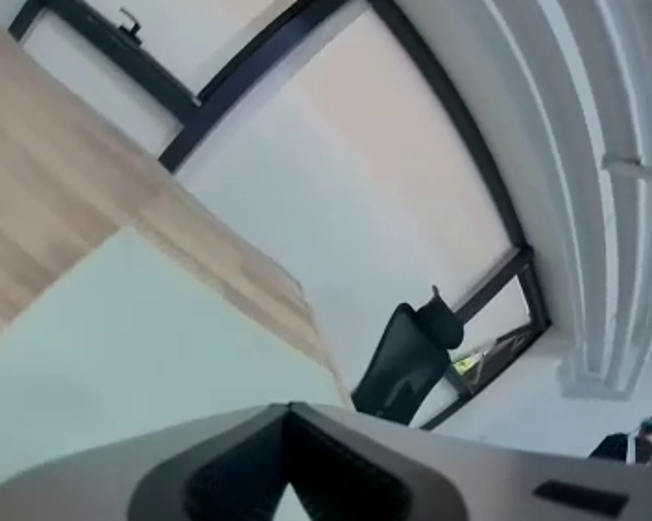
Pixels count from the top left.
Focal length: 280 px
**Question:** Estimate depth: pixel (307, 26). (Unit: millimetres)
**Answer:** 795

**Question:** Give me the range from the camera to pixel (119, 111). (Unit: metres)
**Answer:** 0.753

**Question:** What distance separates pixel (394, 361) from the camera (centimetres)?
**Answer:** 102.5

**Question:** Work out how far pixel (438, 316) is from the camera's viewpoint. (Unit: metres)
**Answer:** 1.101

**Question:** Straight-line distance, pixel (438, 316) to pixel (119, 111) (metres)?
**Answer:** 1.432

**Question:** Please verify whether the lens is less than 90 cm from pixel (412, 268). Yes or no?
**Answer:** no

